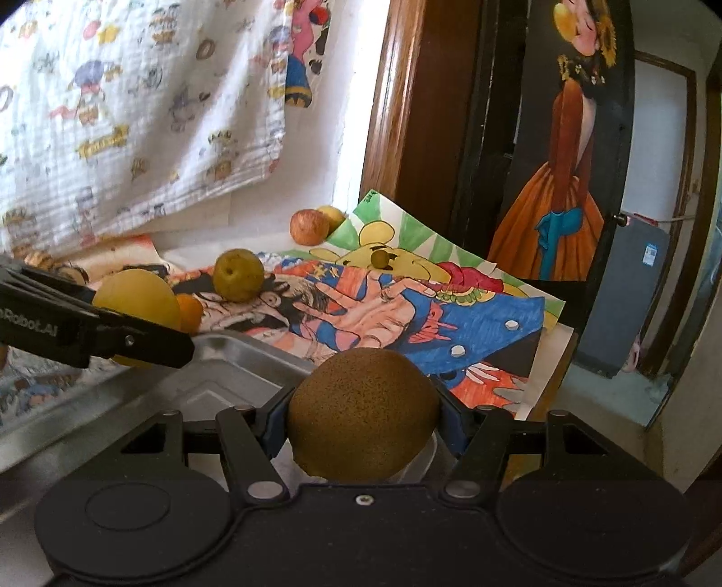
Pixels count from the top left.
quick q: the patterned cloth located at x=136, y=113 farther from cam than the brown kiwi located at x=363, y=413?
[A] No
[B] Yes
[B]

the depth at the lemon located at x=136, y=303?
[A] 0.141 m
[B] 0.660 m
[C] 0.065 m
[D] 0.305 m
[A]

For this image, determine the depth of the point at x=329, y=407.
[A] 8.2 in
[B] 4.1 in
[B]

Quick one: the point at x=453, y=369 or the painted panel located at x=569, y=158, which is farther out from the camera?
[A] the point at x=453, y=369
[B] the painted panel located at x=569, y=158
[B]

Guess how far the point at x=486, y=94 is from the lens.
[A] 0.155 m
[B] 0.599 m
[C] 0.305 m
[B]

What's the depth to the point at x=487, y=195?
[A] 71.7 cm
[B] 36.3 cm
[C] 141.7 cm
[A]

